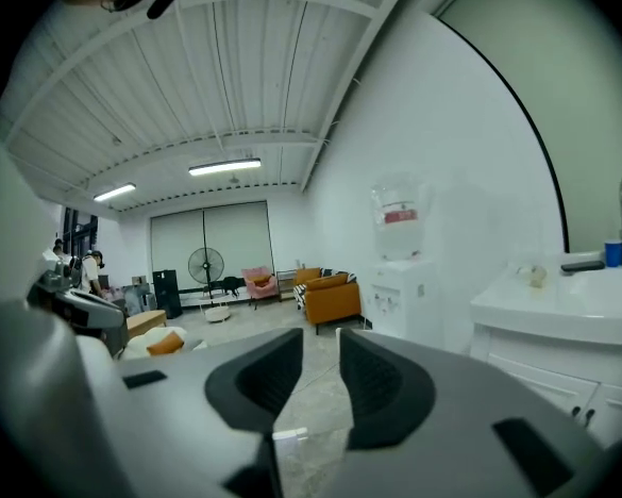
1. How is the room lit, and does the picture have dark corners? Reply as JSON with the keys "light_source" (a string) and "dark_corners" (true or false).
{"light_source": "ceiling tube lights", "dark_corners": true}
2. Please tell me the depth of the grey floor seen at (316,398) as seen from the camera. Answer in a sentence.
I'd say 0.85 m.
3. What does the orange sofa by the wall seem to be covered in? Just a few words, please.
Leather or a leather-like material
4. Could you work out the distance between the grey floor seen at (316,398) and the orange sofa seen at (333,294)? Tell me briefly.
1.15 m or so.
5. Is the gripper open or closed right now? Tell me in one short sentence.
The gripper is open, with a gap between its two black fingers.
